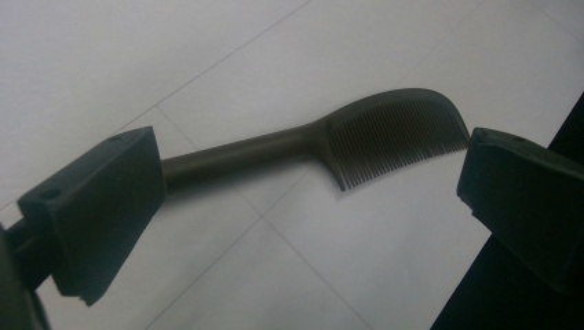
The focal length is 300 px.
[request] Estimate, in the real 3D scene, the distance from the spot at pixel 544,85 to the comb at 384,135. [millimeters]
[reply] Roughly 153 mm in a straight line.
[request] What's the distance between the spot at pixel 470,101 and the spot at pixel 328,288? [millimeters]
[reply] About 168 mm.
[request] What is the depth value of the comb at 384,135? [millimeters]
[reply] Its depth is about 189 mm.
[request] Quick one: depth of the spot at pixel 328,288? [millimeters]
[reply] The spot at pixel 328,288 sits about 161 mm away.
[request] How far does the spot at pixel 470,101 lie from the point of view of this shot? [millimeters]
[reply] 217 mm or so.
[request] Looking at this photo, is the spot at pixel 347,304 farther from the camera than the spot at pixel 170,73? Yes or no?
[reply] No
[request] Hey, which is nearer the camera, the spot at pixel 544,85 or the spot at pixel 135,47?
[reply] The spot at pixel 135,47.
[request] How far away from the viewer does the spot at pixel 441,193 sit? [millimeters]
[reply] I'd estimate 189 mm.
